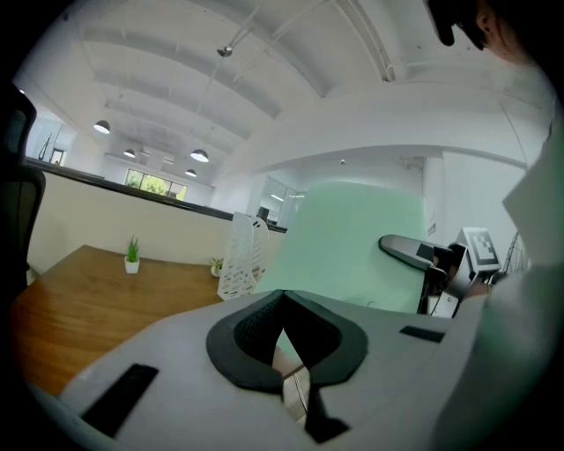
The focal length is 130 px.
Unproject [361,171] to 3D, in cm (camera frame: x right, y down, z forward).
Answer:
(194.0, -133.3, 287.7)

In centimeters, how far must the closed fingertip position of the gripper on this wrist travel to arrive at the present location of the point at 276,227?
87.9

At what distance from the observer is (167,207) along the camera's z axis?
0.49m

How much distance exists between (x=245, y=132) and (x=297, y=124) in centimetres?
217.1

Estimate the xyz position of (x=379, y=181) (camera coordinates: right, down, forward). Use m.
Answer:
(2.220, -1.022, 2.599)

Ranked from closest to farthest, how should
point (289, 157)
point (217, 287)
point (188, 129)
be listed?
point (217, 287) < point (289, 157) < point (188, 129)

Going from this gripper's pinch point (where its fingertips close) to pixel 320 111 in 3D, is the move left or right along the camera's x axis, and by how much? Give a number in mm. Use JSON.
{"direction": "right", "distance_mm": 628}

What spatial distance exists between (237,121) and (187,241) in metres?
3.99

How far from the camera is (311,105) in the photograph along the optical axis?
200.0 centimetres

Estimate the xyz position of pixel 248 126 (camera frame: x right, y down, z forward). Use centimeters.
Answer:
(-99.9, -283.8, 324.1)

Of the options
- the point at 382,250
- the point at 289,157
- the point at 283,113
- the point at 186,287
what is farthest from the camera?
the point at 283,113

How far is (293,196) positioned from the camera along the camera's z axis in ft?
14.30

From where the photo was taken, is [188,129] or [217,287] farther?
[188,129]

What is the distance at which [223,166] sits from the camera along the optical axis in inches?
183.09

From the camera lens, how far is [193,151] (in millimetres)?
2828

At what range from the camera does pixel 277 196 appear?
4124 mm

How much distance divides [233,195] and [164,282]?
3975mm

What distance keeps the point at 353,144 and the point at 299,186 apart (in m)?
2.83

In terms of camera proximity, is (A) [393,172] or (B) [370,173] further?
(B) [370,173]

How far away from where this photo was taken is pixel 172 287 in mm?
350

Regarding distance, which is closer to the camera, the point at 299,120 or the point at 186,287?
the point at 186,287

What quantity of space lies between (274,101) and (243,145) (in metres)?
1.71

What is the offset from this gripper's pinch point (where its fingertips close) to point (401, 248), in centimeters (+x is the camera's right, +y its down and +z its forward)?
(14.5, -2.3, 2.8)

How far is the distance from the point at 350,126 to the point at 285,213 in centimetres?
313.1

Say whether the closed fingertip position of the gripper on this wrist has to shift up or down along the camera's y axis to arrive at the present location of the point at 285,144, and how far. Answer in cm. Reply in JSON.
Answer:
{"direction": "up", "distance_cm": 158.0}

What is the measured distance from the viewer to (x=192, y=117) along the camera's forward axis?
274.2 cm

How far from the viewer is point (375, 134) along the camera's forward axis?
3.869 feet
